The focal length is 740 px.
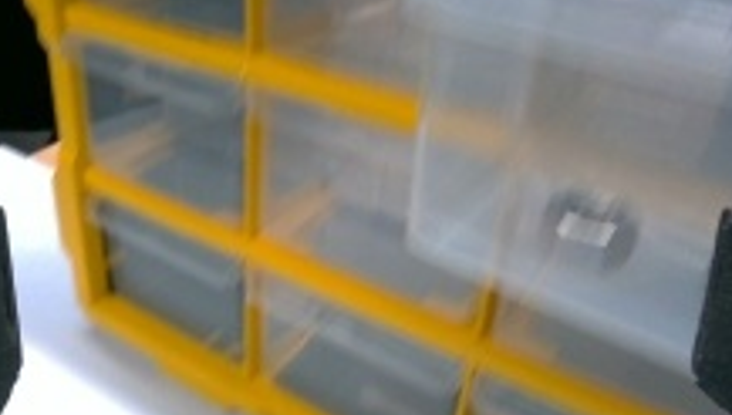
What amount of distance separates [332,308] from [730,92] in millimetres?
237

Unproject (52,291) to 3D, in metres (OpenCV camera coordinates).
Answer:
(-0.220, 0.059, 0.494)

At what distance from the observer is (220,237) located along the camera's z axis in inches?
14.39

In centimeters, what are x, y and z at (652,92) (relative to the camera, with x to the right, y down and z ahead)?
(5.7, -2.3, 15.2)

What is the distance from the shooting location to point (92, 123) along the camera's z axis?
0.39m

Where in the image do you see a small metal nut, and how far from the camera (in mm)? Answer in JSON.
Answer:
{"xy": [588, 227], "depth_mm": 172}

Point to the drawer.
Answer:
(669, 102)

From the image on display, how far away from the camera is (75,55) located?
0.36 metres

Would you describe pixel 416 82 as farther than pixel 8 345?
Yes

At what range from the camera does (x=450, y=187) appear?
0.18 metres

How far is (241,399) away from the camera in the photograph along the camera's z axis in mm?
405

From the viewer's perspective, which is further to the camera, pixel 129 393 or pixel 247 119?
pixel 129 393

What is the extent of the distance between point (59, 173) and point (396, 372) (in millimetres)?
229

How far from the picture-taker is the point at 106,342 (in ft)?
1.50

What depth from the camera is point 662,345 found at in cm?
17.0

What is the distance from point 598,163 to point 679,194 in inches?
0.66

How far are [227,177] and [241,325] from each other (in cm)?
9.2

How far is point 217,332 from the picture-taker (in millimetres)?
415

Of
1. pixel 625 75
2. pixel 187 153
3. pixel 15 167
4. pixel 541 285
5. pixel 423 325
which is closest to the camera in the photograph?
pixel 625 75
